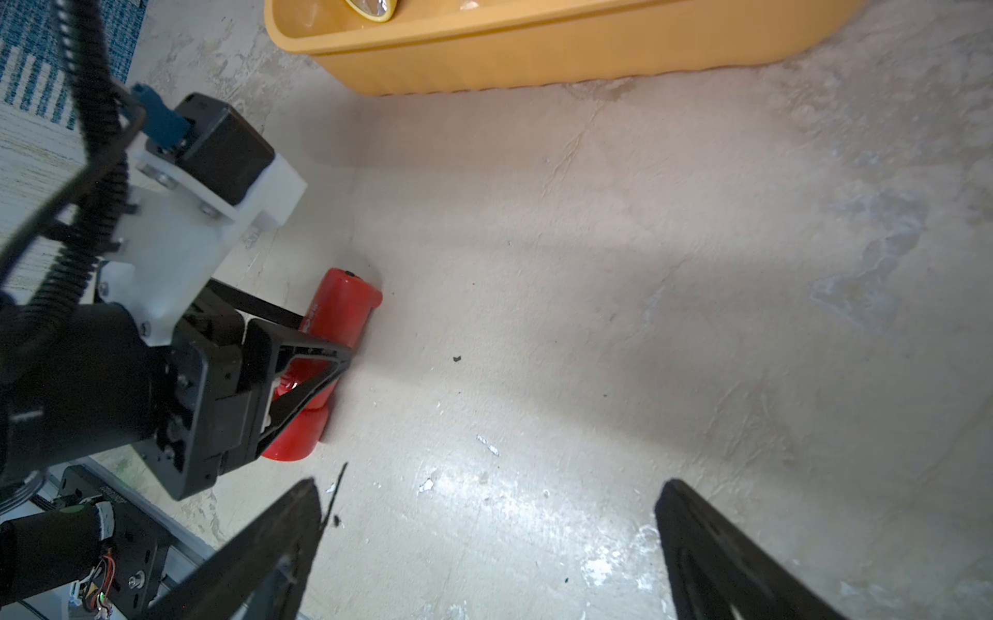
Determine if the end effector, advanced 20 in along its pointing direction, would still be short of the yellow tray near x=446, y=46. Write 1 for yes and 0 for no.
0
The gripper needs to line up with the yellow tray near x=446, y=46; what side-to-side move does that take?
Close to 1.1 in to the left.
